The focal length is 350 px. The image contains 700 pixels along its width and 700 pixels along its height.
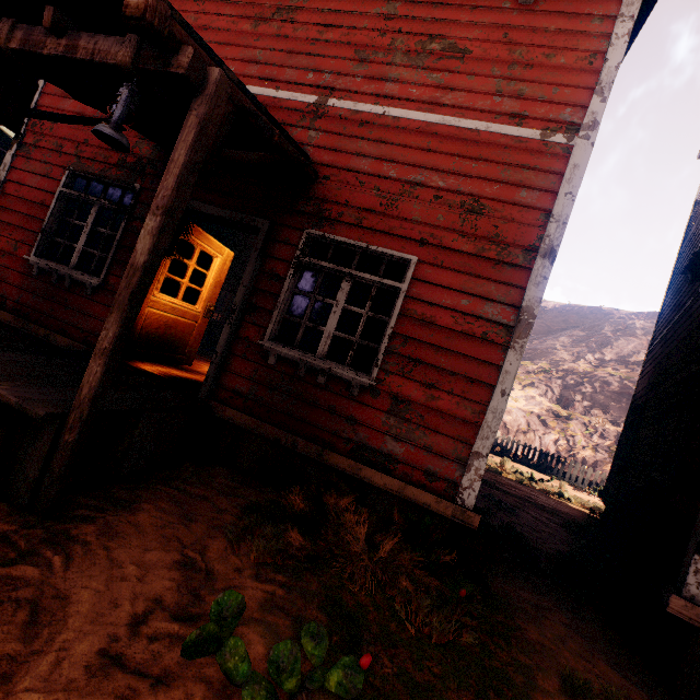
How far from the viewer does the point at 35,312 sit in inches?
199

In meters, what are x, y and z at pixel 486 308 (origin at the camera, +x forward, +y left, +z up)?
(3.70, -1.44, 0.43)

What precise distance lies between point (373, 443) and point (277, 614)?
72.3 inches

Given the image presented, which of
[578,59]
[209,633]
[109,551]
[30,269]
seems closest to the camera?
[209,633]

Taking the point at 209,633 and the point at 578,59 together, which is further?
the point at 578,59

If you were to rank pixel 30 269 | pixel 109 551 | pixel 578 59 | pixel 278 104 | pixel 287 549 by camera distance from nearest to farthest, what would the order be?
pixel 109 551 < pixel 287 549 < pixel 578 59 < pixel 278 104 < pixel 30 269

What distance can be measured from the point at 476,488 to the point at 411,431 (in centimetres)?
82

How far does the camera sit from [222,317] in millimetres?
11773

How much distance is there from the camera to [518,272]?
3680mm

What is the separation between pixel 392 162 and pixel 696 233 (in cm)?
830

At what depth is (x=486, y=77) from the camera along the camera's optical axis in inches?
159

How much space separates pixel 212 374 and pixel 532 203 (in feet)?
13.3

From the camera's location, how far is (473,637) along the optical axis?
106 inches

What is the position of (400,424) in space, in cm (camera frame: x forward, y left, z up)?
(375, -54, -80)

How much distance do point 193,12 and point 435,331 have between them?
19.3ft

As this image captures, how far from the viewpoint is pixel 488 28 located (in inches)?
161

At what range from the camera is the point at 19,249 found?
5.27 m

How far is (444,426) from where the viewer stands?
143 inches

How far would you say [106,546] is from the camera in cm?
228

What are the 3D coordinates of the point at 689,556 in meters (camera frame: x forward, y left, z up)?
(2.93, -2.84, -1.73)

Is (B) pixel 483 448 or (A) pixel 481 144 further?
(A) pixel 481 144

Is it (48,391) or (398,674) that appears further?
(48,391)

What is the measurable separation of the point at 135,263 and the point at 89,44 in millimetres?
1651
